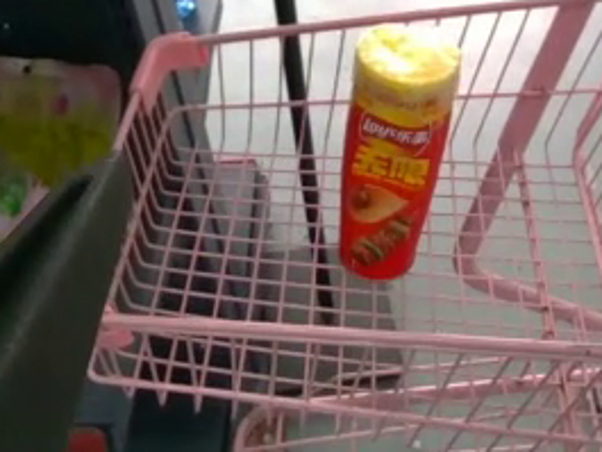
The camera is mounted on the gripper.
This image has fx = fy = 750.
The yellow lid near (410, 67) and the spot at pixel (21, 178): which of them is farther from the lens? the spot at pixel (21, 178)
What's the distance to the spot at pixel (37, 153) from the camera position? 26.1 inches
How far from the spot at pixel (37, 153) is the yellow lid near (410, 67)? 14.3 inches
